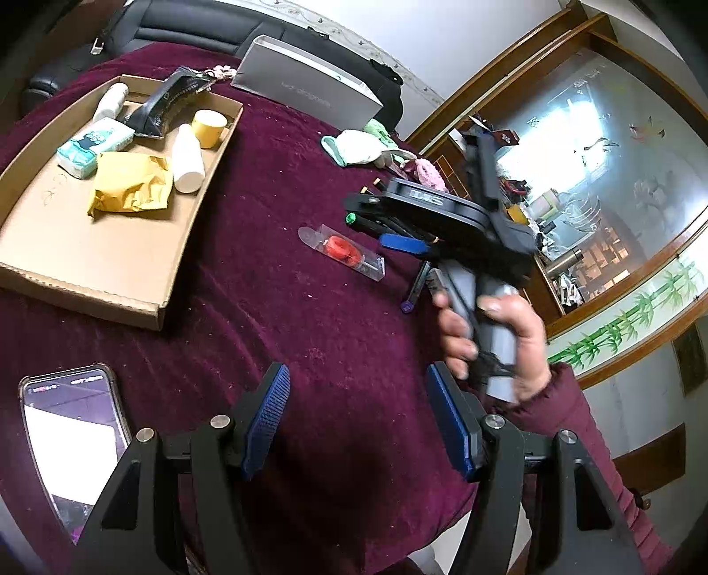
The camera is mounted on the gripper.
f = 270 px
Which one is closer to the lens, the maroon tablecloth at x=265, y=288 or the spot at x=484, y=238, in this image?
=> I'd say the spot at x=484, y=238.
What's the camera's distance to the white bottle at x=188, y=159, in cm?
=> Roughly 18.2 cm.
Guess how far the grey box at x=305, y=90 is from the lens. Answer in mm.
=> Approximately 378 mm.
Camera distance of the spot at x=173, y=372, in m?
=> 0.136 m, roughly.
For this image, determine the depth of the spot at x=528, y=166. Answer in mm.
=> Around 1053 mm.
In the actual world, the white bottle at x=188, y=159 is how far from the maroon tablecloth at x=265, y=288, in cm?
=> I'd say 13.8 cm.
